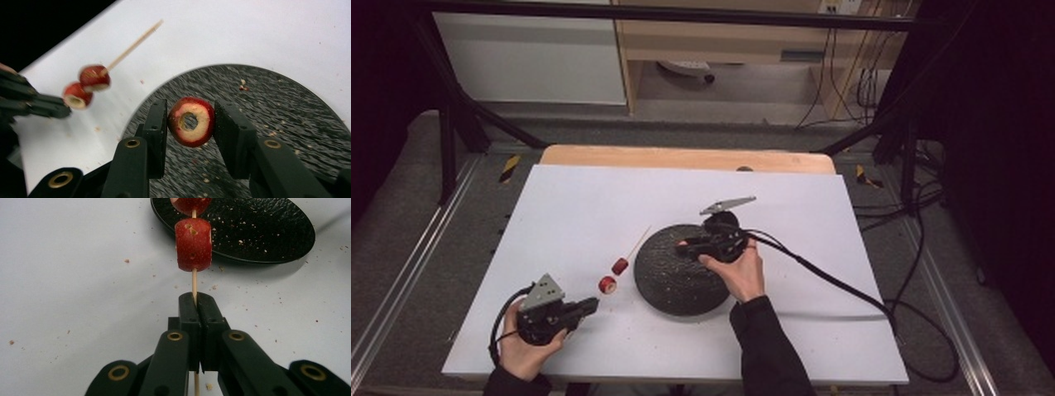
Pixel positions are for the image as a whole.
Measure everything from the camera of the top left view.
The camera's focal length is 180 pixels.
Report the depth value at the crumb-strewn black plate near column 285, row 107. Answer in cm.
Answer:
That's 16.9 centimetres.
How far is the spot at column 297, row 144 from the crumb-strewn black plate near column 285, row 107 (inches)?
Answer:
My estimate is 1.4 inches.
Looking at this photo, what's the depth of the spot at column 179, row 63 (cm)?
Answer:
Roughly 26.3 centimetres from the viewpoint.
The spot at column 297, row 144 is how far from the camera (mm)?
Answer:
Around 153 millimetres.
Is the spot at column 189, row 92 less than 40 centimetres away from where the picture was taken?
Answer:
yes
